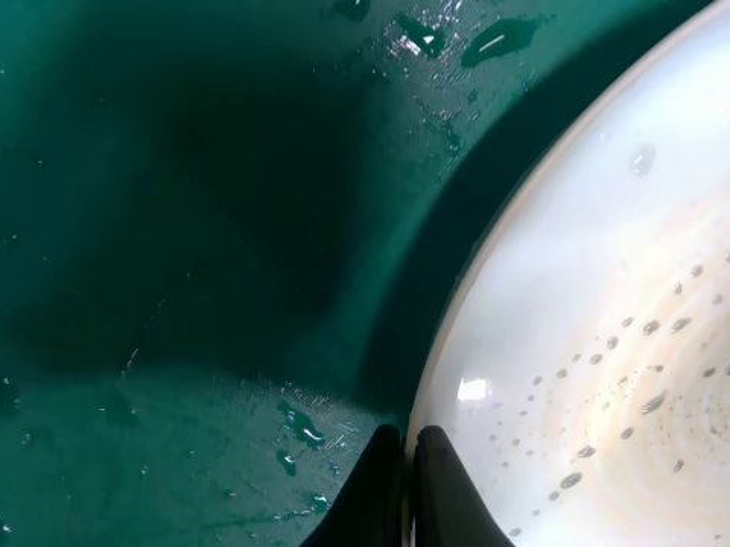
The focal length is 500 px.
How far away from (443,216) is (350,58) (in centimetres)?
3.2

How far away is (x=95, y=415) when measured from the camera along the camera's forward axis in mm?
101

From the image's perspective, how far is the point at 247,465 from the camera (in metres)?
0.108

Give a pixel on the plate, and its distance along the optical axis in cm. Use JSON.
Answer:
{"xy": [680, 304], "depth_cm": 10.1}

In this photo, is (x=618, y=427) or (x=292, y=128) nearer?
(x=292, y=128)

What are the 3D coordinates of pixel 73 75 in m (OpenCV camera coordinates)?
(-0.045, -0.031, 0.081)

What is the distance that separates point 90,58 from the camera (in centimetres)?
8.0

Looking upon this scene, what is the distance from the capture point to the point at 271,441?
0.107m

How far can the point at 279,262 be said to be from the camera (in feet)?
0.308

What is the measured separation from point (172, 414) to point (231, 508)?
27 millimetres

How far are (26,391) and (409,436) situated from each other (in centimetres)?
7.5

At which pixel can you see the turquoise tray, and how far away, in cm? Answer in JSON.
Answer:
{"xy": [148, 228], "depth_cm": 9.0}

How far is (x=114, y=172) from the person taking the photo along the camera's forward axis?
86 mm

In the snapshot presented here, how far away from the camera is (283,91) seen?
0.276ft

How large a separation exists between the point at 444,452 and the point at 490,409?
0.030m

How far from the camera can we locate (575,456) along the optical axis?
0.113 metres

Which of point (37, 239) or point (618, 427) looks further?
point (618, 427)

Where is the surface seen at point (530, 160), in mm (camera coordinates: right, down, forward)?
(31, -21, 91)
